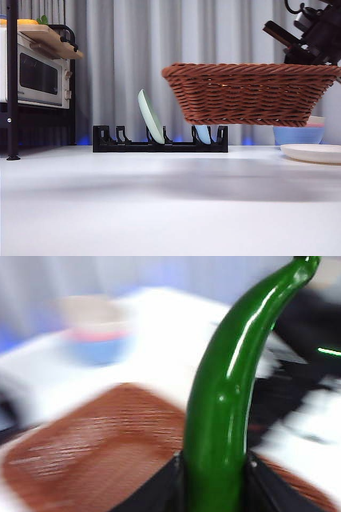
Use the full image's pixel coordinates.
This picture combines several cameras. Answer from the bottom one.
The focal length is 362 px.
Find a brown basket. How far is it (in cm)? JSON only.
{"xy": [89, 463], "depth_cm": 50.9}
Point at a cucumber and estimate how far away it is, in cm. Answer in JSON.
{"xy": [229, 416], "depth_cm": 11.6}
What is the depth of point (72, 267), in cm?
87.5
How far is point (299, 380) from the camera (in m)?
0.36
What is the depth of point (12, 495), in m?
0.41
